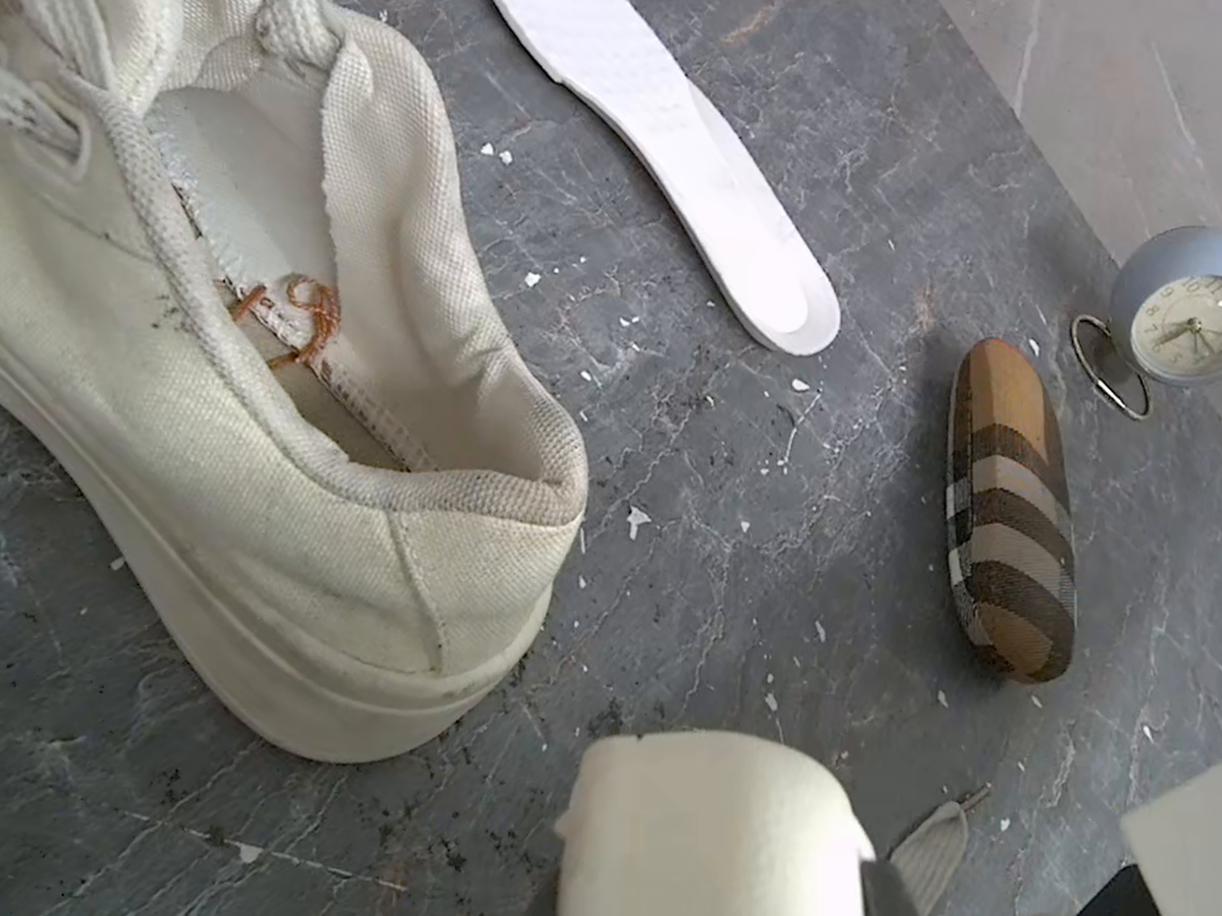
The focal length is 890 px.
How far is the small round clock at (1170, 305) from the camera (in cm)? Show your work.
Actual size ≈ 8.8 cm
Edge pixels: (1141, 246), (1209, 383)
Size in pixels = √((1209 - 1141)² + (383 - 246)²) = 153 px
Depth = focal length × actual size / size in pixels = 890 × 8.8 / 153 = 51.2 cm
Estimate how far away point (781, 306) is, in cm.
38.2
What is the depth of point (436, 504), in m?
0.173
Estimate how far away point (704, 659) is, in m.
0.289
